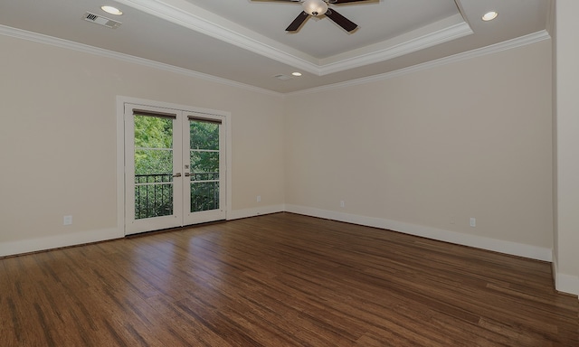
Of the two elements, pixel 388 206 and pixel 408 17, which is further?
pixel 388 206

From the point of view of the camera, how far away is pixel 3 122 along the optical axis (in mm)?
3479

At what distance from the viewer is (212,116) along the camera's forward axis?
217 inches

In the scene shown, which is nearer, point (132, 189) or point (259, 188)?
point (132, 189)

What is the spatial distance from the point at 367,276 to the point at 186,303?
5.97 feet

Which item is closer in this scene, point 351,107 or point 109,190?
point 109,190

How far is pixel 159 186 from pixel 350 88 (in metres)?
3.99

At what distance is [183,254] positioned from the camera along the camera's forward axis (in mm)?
3701

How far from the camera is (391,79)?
4984mm

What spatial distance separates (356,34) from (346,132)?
194 cm

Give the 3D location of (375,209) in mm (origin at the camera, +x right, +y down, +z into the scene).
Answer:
(1598, 661, 5234)

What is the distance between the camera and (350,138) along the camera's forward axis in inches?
220

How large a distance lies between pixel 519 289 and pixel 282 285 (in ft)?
7.47

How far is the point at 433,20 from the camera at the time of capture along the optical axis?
3.71 m

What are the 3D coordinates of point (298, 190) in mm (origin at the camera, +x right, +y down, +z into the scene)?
(221, 390, 6590)

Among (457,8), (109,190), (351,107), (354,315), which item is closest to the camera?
(354,315)

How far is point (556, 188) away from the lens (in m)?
2.71

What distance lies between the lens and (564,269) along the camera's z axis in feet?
8.57

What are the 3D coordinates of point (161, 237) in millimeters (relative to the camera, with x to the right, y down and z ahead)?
(-2049, 1021, 4531)

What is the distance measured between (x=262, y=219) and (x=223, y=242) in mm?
1819

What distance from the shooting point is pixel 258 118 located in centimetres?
636

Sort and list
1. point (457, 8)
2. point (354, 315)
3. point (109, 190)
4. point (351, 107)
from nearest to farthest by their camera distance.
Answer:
point (354, 315) < point (457, 8) < point (109, 190) < point (351, 107)

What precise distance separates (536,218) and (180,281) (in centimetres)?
433
